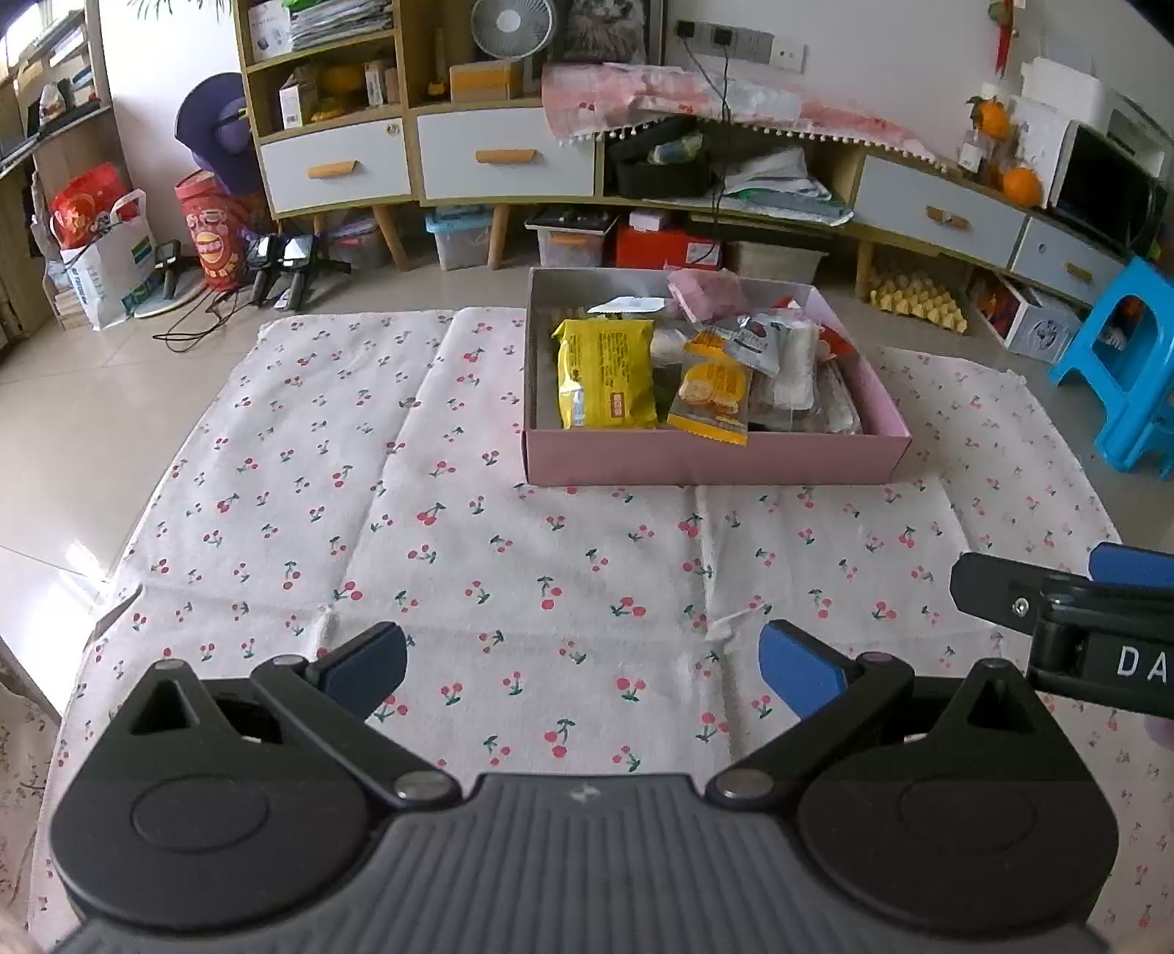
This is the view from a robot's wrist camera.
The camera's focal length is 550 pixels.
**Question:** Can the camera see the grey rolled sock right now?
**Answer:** no

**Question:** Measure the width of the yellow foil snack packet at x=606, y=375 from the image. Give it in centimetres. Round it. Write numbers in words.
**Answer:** five centimetres

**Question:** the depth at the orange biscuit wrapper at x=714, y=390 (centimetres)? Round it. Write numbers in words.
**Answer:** thirty-one centimetres

